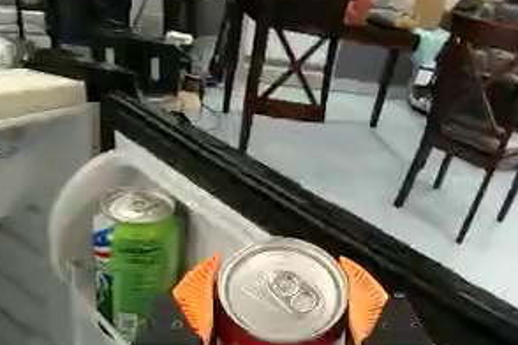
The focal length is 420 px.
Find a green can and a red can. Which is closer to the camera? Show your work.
Green can: pixel (147, 222), depth ~ 30.3 cm
Red can: pixel (282, 291), depth ~ 16.9 cm
Comparison: 16.9 < 30.3
Closer: red can
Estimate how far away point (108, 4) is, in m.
2.422
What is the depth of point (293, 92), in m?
3.358
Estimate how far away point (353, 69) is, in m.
3.825
